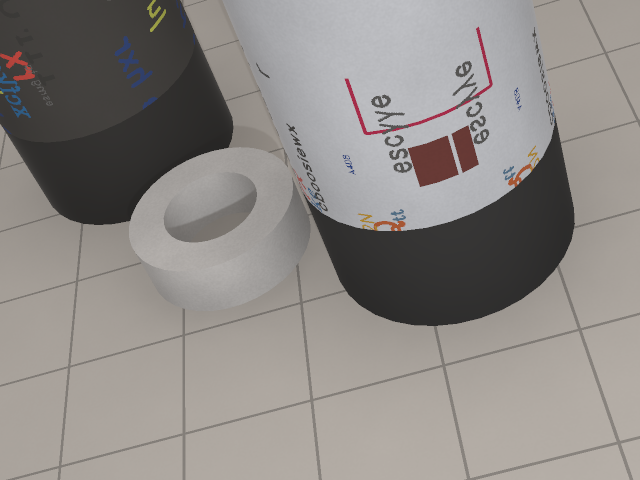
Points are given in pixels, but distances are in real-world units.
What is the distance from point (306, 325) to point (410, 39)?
11.4 cm

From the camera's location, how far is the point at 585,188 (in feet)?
1.18

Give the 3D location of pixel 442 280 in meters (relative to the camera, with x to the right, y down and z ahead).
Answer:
(0.034, 0.011, 0.323)

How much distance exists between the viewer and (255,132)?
42.8cm

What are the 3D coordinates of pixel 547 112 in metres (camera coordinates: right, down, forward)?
(0.061, -0.034, 0.314)

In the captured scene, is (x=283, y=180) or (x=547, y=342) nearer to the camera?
(x=547, y=342)

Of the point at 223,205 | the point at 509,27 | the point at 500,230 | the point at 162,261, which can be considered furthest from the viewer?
the point at 223,205

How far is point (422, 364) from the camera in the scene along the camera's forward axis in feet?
1.08

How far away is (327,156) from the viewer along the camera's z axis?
299 millimetres

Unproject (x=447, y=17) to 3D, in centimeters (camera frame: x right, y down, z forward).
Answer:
(2.9, -5.1, 26.8)

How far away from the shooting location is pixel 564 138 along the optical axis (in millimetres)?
377

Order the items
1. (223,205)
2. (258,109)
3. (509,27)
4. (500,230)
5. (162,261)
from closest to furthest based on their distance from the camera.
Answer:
(509,27), (500,230), (162,261), (223,205), (258,109)

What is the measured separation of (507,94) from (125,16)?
5.42 inches

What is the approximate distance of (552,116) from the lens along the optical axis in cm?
32.0

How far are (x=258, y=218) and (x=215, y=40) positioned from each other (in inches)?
5.55

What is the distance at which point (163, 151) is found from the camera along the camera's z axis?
40.0 cm

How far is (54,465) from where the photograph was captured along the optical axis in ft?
1.12

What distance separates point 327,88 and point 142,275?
13.6 cm

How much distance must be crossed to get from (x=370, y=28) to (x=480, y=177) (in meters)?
0.06

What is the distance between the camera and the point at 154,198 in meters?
0.39

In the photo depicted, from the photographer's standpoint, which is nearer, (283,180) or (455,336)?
(455,336)

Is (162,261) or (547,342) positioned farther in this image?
(162,261)

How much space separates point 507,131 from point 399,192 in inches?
1.25
